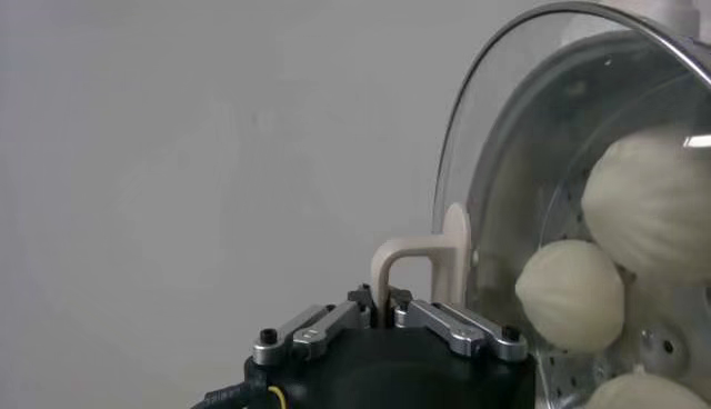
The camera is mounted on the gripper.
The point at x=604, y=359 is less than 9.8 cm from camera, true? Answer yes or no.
no
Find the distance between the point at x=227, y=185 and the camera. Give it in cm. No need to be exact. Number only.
49
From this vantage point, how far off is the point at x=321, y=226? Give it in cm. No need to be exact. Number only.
50
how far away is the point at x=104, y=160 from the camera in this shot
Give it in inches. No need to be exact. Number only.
19
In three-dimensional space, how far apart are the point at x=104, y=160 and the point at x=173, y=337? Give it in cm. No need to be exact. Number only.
26
